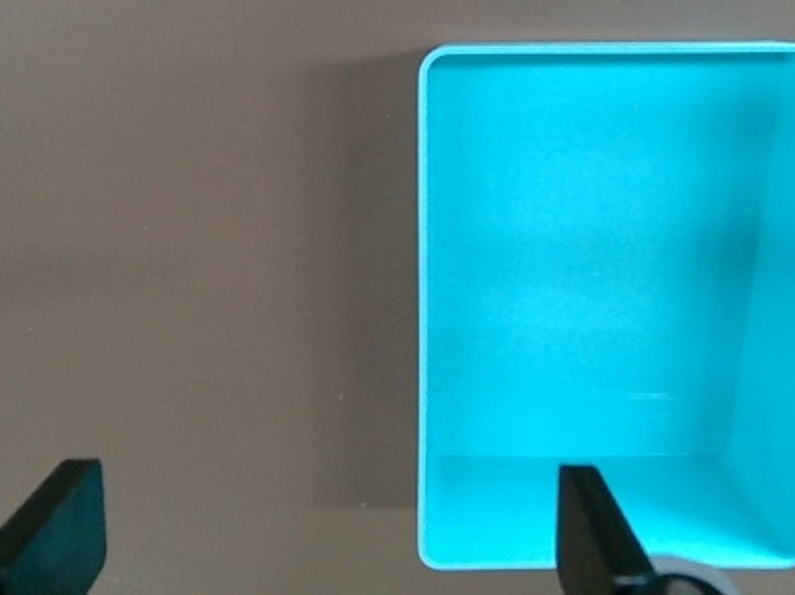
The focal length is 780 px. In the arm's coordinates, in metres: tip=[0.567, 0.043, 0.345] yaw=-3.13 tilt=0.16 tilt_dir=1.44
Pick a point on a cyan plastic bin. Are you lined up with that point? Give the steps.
Cyan plastic bin: pixel (648, 216)
Where the gripper would land: (378, 143)
Gap right in the picture ≈ 0.178 m
Gap up in the picture ≈ -0.050 m
Picture right, in the arm's axes = (cos(yaw), sin(yaw)) = (cos(-3.13), sin(-3.13)) = (-1.000, -0.012)
Picture up, in the arm's axes = (-sin(yaw), cos(yaw)) = (0.012, -1.000)
Move = gap right × picture right + gap up × picture up = 0.178 × (-1.000, -0.012) + (-0.050) × (0.012, -1.000) = (-0.179, 0.048) m
New position = tip + move = (0.567, 0.043) + (-0.179, 0.048) = (0.388, 0.091) m
Length of the move = √((-0.179)² + 0.048²) = 0.185 m
Lined up (within 0.02 m)? 0.185 ≥ 0.02, so no
